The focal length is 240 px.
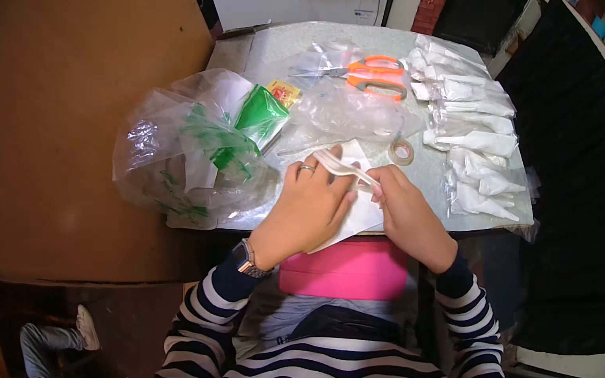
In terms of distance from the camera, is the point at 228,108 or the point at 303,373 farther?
the point at 228,108

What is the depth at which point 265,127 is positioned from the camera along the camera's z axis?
0.334m

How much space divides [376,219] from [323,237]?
87mm

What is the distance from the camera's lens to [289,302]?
1.379 feet

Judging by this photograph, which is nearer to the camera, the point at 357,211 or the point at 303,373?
the point at 303,373

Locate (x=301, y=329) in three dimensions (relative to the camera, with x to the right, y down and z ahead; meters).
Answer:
(-0.002, 0.257, 0.389)

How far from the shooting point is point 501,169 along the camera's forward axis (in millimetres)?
300

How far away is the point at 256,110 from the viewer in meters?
0.342

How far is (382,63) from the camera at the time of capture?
0.378 metres

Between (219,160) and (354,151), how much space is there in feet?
0.616

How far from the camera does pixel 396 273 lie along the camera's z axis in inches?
16.23

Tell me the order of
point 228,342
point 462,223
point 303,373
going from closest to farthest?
point 303,373 → point 462,223 → point 228,342

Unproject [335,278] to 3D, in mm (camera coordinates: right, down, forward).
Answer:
(57, 160, 409)

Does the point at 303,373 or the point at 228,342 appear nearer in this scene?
the point at 303,373

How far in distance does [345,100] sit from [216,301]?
1.041 ft

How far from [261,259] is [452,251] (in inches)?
8.50

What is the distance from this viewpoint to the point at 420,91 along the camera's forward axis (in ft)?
1.135

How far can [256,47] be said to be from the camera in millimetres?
419

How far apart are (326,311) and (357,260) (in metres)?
0.122

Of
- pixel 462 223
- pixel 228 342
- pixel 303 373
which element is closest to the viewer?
pixel 303 373

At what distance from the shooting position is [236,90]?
319 mm

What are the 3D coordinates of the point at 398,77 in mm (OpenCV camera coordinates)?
(170, -197, 374)

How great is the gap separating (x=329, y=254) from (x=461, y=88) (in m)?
0.357
